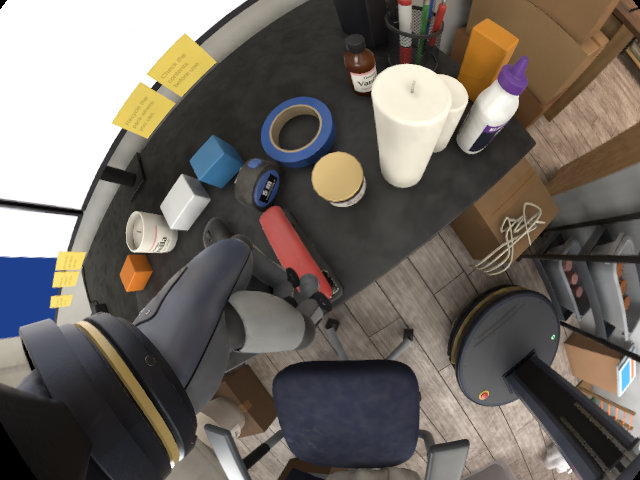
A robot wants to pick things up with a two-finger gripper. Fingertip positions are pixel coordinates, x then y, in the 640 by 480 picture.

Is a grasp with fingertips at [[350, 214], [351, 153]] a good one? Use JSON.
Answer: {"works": true}

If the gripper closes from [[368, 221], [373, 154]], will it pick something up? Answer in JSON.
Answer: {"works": false, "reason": "slips"}

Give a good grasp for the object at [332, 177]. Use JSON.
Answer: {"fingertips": [[328, 214], [342, 151]]}

